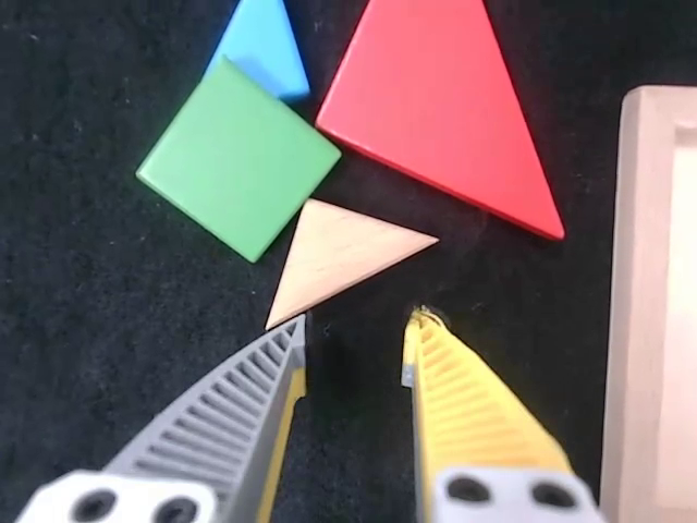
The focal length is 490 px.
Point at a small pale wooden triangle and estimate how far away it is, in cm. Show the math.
Position in the image: (343, 256)
Opposite edges: (308, 199), (352, 285)
Apparent size = sqrt((352 - 308)^2 + (285 - 199)^2) = 97 px
Physical size: about 2.4 cm
Distance = focal length * physical size / apparent size = 490 * 2.4 / 97 = 12.1 cm
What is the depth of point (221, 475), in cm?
7.8
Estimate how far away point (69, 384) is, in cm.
13.2
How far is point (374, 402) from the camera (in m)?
0.13
